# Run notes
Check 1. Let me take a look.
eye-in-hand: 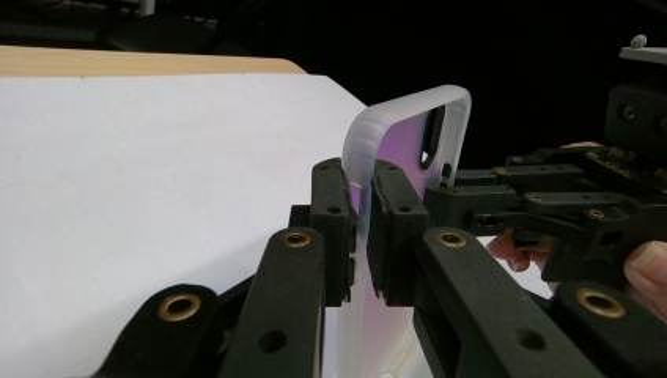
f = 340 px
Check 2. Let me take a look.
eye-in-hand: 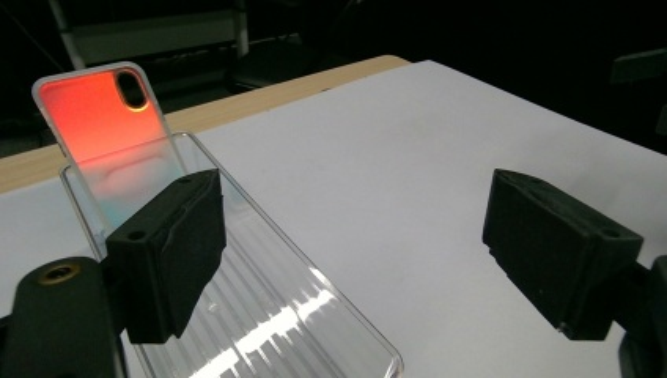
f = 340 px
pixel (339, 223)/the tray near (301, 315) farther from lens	Pixel (339, 223)
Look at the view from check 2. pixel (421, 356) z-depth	9.7 inches
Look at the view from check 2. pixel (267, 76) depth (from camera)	42.0 inches
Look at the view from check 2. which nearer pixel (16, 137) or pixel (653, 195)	Pixel (653, 195)
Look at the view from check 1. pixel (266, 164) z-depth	14.3 inches
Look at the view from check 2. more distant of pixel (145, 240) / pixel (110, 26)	Pixel (110, 26)
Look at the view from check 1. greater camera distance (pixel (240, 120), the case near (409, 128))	Pixel (240, 120)
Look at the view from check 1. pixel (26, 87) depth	12.0 inches
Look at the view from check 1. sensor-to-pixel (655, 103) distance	6.0 inches
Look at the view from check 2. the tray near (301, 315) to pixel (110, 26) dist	64.2 inches
